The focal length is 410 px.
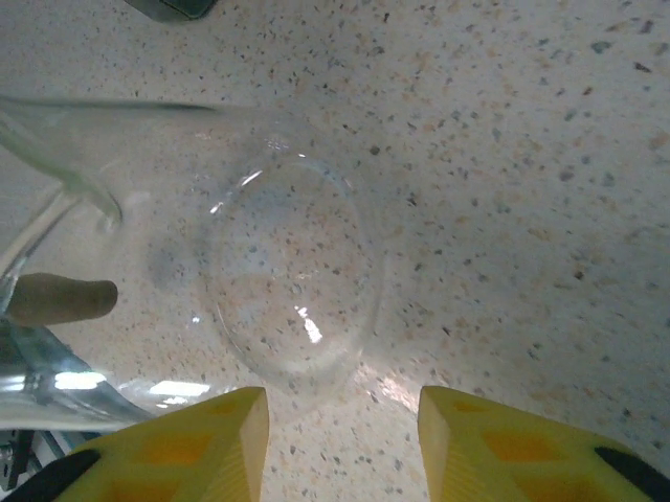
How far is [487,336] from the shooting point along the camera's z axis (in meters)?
0.12

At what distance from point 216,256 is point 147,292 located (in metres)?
0.06

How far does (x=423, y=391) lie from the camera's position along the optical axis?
0.09 meters

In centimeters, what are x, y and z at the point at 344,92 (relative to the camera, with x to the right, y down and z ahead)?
(0.3, -6.2, 15.6)

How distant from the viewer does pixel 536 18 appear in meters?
0.12

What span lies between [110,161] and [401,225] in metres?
0.21

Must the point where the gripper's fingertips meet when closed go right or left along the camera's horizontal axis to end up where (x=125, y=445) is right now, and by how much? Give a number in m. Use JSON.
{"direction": "left", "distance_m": 0.036}

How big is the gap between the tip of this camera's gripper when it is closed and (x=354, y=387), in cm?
5.6

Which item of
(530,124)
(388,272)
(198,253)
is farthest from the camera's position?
(198,253)

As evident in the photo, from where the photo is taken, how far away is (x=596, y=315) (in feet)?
0.35

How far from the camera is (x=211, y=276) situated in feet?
0.65

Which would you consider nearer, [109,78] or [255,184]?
[255,184]

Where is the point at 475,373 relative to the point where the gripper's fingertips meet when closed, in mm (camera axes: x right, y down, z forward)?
(40, 1, 30)

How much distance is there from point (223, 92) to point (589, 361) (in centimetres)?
18.6

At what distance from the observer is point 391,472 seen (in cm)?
13.7

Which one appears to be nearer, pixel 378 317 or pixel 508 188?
pixel 508 188

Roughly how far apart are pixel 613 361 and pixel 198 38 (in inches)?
8.97

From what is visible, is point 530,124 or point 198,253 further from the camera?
point 198,253

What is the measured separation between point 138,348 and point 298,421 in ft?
0.40

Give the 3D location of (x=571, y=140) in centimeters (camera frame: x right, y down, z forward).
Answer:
(6.4, -3.1, 11.1)

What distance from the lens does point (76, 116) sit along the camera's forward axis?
11.19 inches

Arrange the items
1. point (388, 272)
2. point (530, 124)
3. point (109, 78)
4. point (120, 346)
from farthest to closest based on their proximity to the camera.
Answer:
point (109, 78)
point (120, 346)
point (388, 272)
point (530, 124)

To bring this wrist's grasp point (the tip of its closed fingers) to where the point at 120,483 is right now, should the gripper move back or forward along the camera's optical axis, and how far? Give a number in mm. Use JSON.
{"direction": "back", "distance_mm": 35}

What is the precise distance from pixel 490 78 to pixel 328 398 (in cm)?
12.3

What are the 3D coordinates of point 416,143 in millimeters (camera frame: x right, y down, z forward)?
(27, -37, 138)

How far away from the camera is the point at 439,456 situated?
0.08m

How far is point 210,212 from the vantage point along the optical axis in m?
0.20
